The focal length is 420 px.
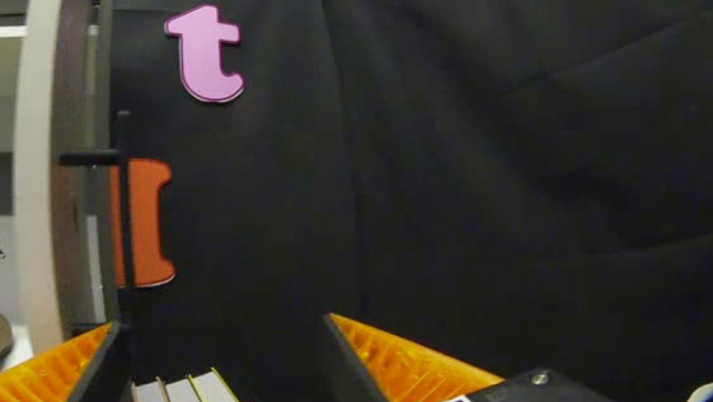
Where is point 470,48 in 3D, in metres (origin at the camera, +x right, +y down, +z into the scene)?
(0.251, -0.322, 0.749)

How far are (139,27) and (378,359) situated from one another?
39.71 inches

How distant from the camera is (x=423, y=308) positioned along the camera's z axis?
858 mm

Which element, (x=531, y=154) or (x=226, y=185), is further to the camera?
(x=226, y=185)

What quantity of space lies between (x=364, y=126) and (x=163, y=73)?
52.3cm

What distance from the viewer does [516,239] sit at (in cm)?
70.1

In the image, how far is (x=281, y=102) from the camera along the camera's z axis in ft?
3.19

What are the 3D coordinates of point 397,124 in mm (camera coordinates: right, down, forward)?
(100, -197, 939)

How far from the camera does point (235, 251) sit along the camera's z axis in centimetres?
89.2

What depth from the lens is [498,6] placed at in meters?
0.68

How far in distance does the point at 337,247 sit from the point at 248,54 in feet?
1.97

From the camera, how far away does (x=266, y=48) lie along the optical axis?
97.4 cm

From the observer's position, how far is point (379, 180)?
3.265 ft

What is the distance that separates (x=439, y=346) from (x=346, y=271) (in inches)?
12.87

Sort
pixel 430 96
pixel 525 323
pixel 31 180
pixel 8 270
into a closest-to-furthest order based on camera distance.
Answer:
pixel 31 180 < pixel 8 270 < pixel 525 323 < pixel 430 96

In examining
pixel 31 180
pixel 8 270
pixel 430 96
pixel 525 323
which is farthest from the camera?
pixel 430 96

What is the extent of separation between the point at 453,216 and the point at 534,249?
0.661 ft

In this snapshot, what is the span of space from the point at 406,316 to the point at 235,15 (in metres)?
0.95

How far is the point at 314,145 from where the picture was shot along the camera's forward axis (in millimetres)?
991

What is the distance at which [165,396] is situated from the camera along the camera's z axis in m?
0.49

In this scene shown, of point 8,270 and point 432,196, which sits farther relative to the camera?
point 432,196

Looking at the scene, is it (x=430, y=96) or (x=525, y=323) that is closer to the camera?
(x=525, y=323)

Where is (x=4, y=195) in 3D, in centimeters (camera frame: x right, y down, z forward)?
(-55.3, 1.6, 47.3)
